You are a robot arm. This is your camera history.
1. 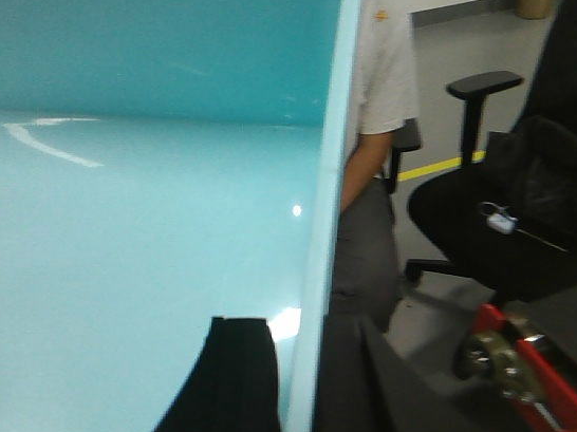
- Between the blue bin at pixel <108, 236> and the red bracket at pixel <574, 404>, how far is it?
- 48.9 centimetres
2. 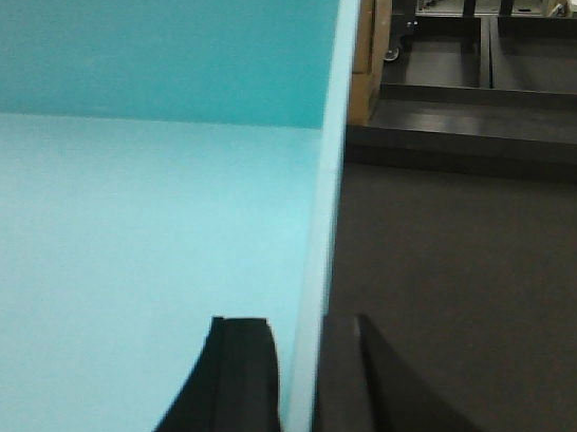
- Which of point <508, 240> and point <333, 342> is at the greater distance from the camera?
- point <508, 240>
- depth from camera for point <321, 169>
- 13.6 centimetres
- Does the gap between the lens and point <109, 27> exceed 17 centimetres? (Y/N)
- Y
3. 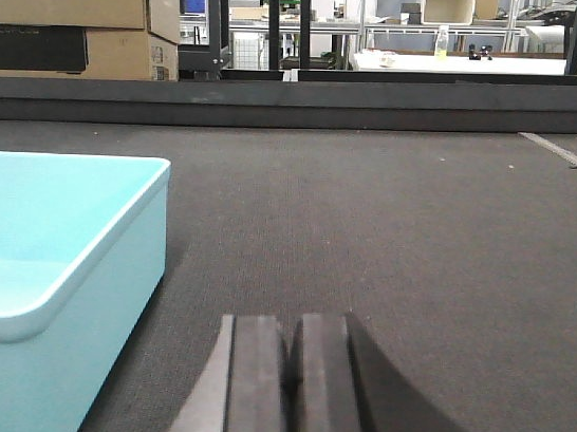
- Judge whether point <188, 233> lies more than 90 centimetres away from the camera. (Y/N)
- N
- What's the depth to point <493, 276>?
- 46.1 centimetres
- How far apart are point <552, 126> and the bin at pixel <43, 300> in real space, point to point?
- 92.5 centimetres
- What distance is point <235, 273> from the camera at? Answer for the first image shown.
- 22.8 centimetres
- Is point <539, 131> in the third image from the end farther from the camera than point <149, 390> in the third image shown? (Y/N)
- Y
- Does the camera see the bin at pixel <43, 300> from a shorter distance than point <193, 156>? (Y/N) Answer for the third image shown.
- Y
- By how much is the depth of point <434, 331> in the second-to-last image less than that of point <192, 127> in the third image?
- 29.5 centimetres
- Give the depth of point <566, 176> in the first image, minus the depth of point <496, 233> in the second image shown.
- 25.1 centimetres
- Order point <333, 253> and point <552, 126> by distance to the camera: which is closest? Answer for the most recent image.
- point <333, 253>
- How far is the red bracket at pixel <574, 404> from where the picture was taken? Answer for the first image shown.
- 51.3 centimetres
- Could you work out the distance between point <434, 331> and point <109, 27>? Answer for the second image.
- 53.4 centimetres
